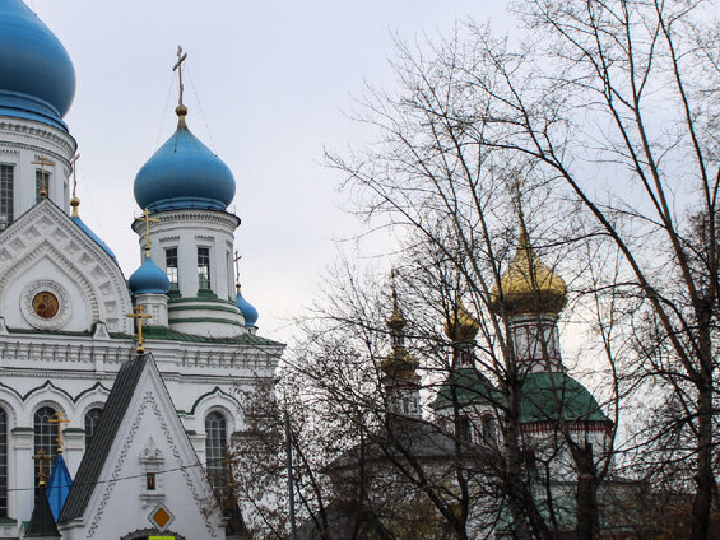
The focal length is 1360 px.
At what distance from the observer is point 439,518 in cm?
2980

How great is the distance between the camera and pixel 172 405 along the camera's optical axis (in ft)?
130

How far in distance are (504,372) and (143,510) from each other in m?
17.7

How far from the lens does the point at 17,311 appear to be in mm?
43084

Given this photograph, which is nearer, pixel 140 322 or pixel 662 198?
pixel 662 198

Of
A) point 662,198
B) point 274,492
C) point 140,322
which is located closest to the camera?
point 662,198

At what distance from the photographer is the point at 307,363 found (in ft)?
86.2

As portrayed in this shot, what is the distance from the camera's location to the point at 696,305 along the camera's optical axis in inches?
792

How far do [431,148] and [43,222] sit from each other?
24.0m

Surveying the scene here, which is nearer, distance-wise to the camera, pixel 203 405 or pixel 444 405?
pixel 444 405

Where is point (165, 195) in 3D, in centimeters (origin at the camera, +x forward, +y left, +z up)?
(5072, 731, 280)

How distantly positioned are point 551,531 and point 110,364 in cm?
2289

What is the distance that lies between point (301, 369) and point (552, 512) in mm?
5305

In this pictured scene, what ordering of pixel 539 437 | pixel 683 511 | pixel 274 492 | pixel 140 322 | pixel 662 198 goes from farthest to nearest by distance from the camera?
1. pixel 140 322
2. pixel 274 492
3. pixel 539 437
4. pixel 683 511
5. pixel 662 198

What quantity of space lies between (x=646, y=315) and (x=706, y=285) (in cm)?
121

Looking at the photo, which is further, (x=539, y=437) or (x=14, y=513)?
(x=14, y=513)

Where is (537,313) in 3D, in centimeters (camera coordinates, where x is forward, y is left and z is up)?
(2209, -281, -70)

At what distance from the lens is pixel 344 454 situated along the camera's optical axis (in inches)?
1122

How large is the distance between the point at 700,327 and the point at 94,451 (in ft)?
74.2

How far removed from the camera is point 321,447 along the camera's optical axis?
96.0 ft

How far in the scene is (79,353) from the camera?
43131mm

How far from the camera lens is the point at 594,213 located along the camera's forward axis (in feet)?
70.0

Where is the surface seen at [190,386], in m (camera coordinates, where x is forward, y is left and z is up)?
(45.51, 5.70, -3.92)
